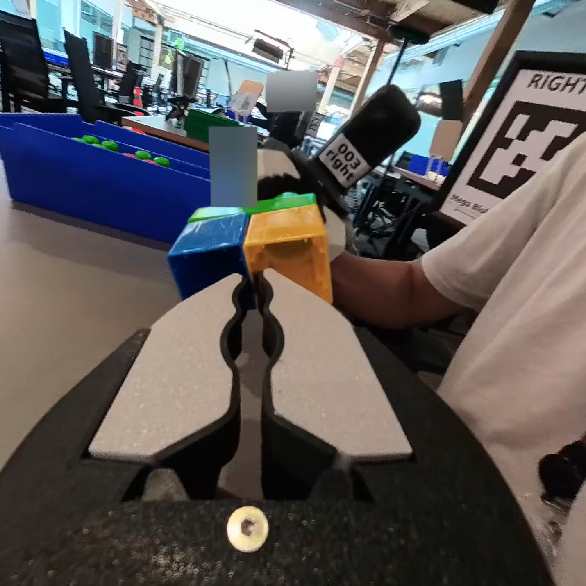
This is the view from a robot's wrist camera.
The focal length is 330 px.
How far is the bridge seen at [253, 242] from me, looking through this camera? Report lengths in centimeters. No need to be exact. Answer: 13
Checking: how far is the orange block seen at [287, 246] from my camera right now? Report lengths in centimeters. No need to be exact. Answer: 13
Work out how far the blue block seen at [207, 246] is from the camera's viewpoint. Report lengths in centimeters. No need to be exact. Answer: 13
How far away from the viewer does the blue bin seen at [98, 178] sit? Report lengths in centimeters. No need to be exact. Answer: 39
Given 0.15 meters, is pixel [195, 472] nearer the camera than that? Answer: Yes.
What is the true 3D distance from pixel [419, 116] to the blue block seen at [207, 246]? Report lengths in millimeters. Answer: 213
